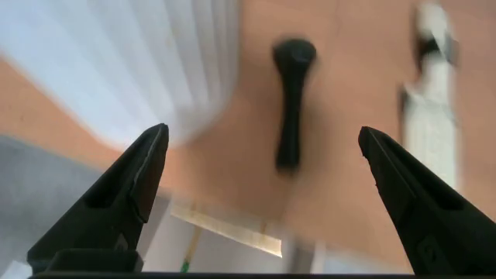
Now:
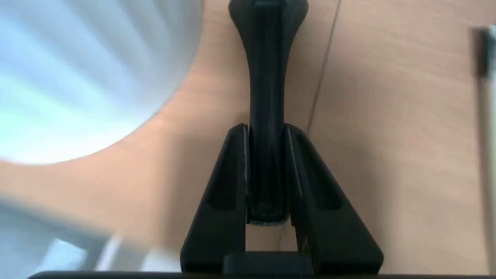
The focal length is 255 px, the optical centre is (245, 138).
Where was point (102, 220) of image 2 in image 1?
[169, 194]
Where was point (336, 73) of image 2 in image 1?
[321, 112]
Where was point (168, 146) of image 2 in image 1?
[213, 150]
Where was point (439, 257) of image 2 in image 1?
[377, 228]
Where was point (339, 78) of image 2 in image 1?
[323, 115]
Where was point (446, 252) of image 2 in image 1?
[382, 225]
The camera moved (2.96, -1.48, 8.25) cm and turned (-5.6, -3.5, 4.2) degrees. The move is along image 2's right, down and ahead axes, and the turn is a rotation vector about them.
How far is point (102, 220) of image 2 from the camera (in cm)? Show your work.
Match in image 1: (169, 194)
Lens distortion: small
With the camera's turn undone = (169, 194) rotated by (5.6, 3.5, -4.2) degrees = (190, 172)
Parallax in x = 190 - 102 = 88 px
Pixels from centre = 190 - 245 = -55 px
Depth = (focal length × move right - pixels from centre × move ahead) / parallax = (255 × 2.96 - (-55) × 8.25) / 88 = (754.8 - (-453.75)) / 88 = 1208.55 / 88 = 13.7 cm
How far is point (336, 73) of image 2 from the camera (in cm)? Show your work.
Match in image 1: (321, 112)
Lens distortion: small
With the camera's turn undone = (321, 112) rotated by (5.6, 3.5, -4.2) degrees = (337, 79)
Parallax in y = 79 - 73 = 6 px, too small to triangulate
Depth ≈ 16.0 cm
